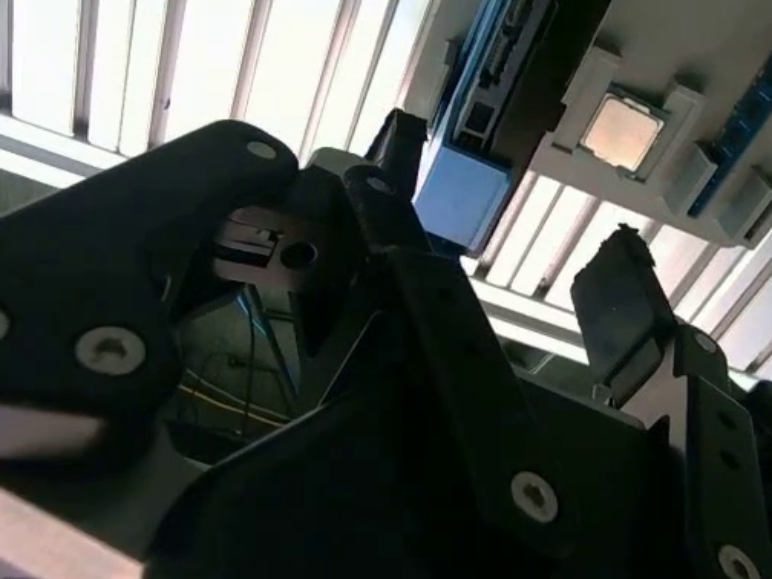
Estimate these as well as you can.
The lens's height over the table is 30.9 centimeters.
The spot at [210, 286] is 23.4 centimeters above the table.
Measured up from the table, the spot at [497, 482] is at 26.9 centimeters.
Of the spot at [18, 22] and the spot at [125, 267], the spot at [125, 267] is higher.
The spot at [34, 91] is 0.0 centimeters above the table.
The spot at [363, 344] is 24.0 centimeters above the table.
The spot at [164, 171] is 23.3 centimeters above the table.
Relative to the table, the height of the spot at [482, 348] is 24.8 centimeters.
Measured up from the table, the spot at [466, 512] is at 27.2 centimeters.
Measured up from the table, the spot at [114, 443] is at 27.1 centimeters.
